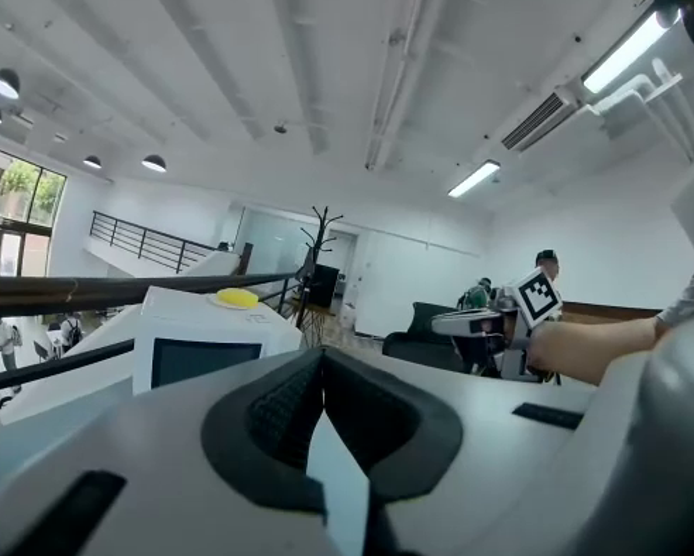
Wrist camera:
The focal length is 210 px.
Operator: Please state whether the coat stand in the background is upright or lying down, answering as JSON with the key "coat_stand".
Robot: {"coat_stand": "upright"}
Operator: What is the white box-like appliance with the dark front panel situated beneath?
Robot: The white appliance is beneath a yellow object.
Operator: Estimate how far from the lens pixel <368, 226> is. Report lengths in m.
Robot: 4.31 m
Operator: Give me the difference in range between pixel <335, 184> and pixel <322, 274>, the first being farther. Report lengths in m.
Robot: 1.80 m
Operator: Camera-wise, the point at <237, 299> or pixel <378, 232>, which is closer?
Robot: The point at <237, 299>
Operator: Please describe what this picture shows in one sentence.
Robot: The picture shows a wide-angle view from a gripper in a bright white indoor space with railings, ceiling lights, a dark chair, and a person's arm beside a device bearing a black-and-white square marker.
